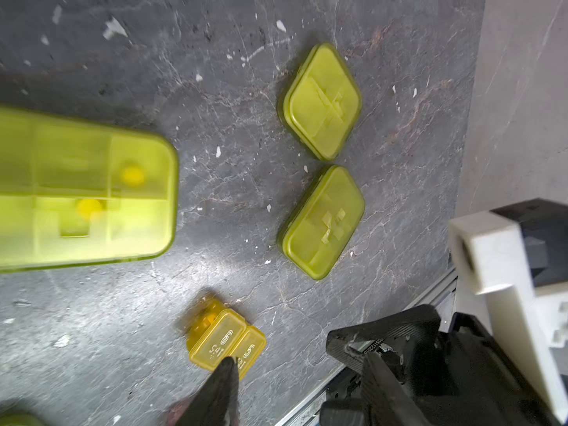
Along its longest axis, how long is the cross-marked lid near 322,226?
(A) 9 centimetres (B) 5 centimetres
A
Depth reading at the cross-marked lid near 322,226?
(A) 24 centimetres (B) 47 centimetres
A
